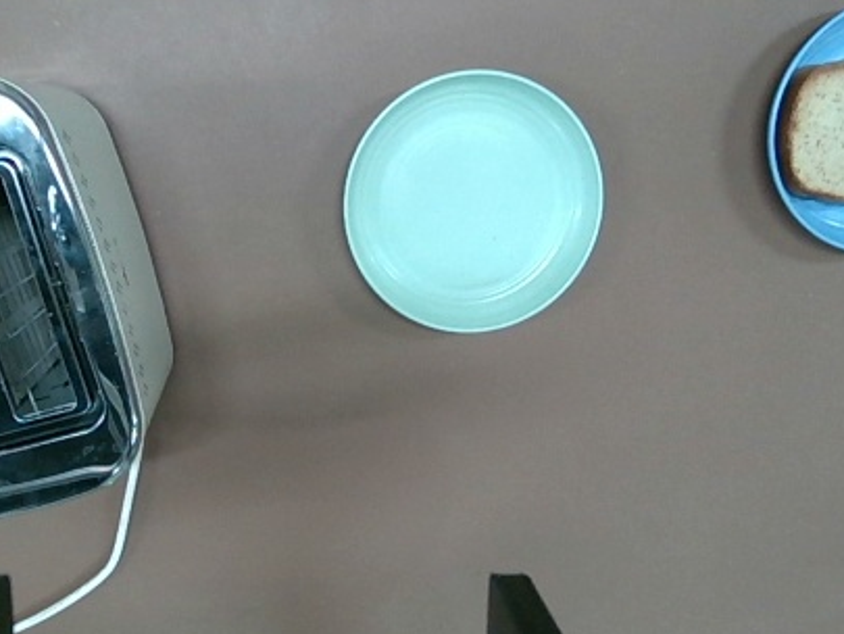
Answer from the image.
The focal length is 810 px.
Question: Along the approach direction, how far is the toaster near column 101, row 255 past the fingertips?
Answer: The toaster near column 101, row 255 is 29.9cm ahead.

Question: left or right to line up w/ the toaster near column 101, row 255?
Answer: Hmm, left.

